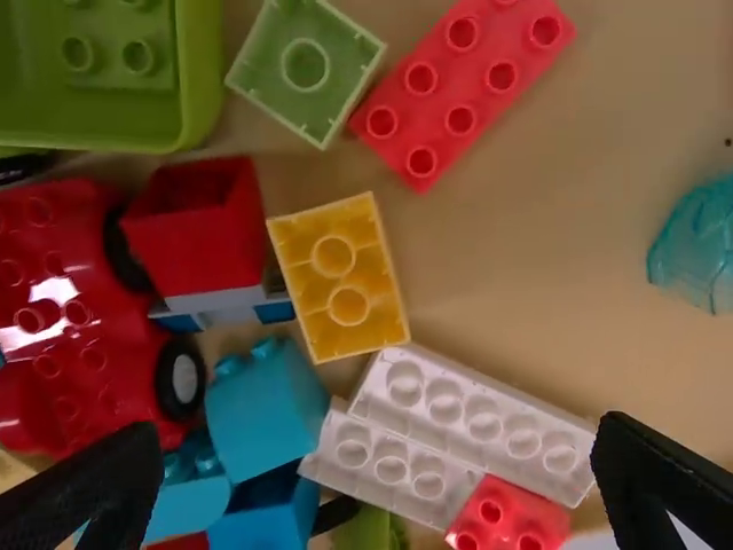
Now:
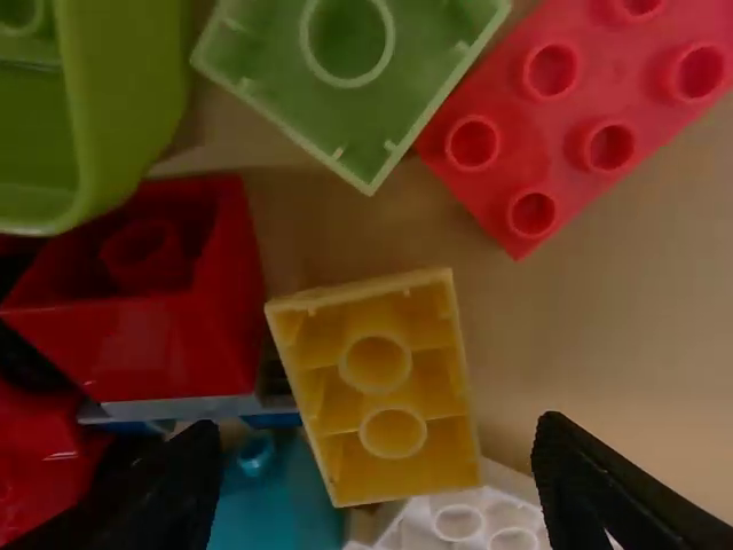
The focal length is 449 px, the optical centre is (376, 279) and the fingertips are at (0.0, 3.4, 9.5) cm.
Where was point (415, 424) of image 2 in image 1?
[362, 300]
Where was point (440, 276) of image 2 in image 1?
[365, 195]
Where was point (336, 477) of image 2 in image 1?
[315, 340]
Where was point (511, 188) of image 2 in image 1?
[407, 147]
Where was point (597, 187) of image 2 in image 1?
[456, 144]
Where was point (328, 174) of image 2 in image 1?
[302, 150]
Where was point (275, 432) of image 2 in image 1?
[276, 332]
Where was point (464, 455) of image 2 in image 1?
[393, 319]
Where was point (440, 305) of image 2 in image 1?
[367, 213]
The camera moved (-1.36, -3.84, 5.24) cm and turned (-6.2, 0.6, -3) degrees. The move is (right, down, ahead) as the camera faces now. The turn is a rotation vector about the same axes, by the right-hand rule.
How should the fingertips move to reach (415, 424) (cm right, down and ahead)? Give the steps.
Same point in image 1: (362, 300)
Lens distortion: small
Without the rotation = (362, 300) rotated by (6.2, -0.6, 3) degrees = (357, 250)
Disparity in y = 250 - 424 = -174 px
Pixels from centre = 250 - 279 = -29 px
Depth = (focal length × move down - pixels from centre × move ahead) / disparity = (449 × (-3.84) - (-29) × 5.24) / (-174) = (-1724.16 - (-151.96)) / (-174) = -1572.2 / (-174) = 9.0 cm
Right of the camera = (x - centre x) × depth / focal length = (415 - 376) × 9.0 / 449 = 0.8 cm
Down from the camera = (y - centre y) × depth / focal length = (424 - 279) × 9.0 / 449 = 2.9 cm
Offset = (right, down, depth) - fingertips = (0.8, 2.9, 9.0) - (0.0, 3.4, 9.5) = (0.8, -0.5, -0.5) cm
Between the fingers? yes
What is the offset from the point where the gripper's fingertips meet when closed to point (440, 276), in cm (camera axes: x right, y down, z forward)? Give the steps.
Same point in image 1: (365, 195)
Lens distortion: small
Without the rotation = (365, 195) rotated by (6.2, -0.6, 3) degrees = (366, 143)
Disparity in y = 143 - 276 = -133 px
Pixels from centre = 143 - 279 = -136 px
Depth = (focal length × move down - pixels from centre × move ahead) / disparity = (449 × (-3.84) - (-136) × 5.24) / (-133) = (-1724.16 - (-712.64)) / (-133) = -1011.52 / (-133) = 7.6 cm
Right of the camera = (x - centre x) × depth / focal length = (440 - 376) × 7.6 / 449 = 1.1 cm
Down from the camera = (y - centre y) × depth / focal length = (276 - 279) × 7.6 / 449 = -0.1 cm
Offset = (right, down, depth) - fingertips = (1.1, -0.1, 7.6) - (0.0, 3.4, 9.5) = (1.1, -3.5, -1.9) cm
Between the fingers? no
